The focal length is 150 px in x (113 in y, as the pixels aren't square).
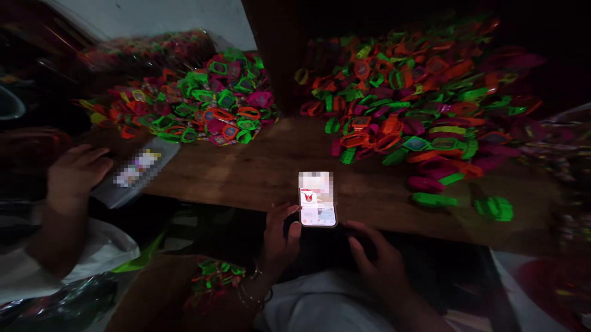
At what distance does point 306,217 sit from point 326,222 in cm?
4.1

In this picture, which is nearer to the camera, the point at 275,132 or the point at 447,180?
the point at 447,180

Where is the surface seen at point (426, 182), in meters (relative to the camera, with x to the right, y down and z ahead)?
(0.265, 0.042, 0.282)

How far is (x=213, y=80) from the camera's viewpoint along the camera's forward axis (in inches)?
15.88

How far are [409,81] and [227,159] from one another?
0.54 meters

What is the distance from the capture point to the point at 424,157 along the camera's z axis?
29.8 cm

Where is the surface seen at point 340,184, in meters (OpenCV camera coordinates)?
(0.111, 0.054, 0.326)

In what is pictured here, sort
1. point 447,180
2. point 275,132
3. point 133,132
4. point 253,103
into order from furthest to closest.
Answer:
point 133,132, point 275,132, point 253,103, point 447,180

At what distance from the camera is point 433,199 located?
26.6 cm

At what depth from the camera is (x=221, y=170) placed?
0.39m

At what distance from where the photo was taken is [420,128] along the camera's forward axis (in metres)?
0.31

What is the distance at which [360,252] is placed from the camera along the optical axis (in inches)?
8.87

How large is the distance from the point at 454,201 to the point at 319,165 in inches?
10.21

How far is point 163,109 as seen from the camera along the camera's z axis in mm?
452

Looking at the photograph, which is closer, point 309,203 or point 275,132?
point 309,203

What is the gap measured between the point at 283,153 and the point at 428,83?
429 mm

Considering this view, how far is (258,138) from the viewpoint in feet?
1.39

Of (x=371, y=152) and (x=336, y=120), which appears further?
(x=336, y=120)

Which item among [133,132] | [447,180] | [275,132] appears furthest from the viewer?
[133,132]

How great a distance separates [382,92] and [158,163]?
706 mm

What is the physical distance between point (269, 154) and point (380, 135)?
278 mm

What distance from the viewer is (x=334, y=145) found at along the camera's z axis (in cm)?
35.0

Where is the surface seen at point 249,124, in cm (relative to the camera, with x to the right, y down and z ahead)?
(-10.6, -14.3, 37.5)
